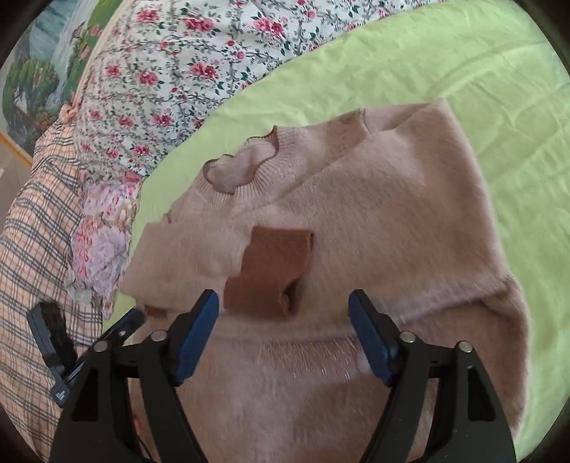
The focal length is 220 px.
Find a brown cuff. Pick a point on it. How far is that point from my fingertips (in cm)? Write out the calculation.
Where the fingertips would meet: at (284, 294), depth: about 12.9 cm
Brown cuff: at (270, 270), depth: about 17.8 cm
Forward = object depth - fingertip depth = 17.8 - 12.9 = 4.9 cm
Right of the fingertips: about -1.1 cm
Down from the fingertips: about -0.7 cm
Total distance = sqrt(forward^2 + right^2 + down^2) = sqrt(4.9^2 + (-1.1)^2 + (-0.7)^2) = 5.1 cm
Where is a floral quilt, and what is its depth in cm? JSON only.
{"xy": [177, 71], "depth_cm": 28.9}
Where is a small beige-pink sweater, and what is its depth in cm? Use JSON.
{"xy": [374, 213], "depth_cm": 15.3}
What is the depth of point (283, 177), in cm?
22.5
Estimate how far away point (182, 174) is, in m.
0.391
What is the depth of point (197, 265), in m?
0.254
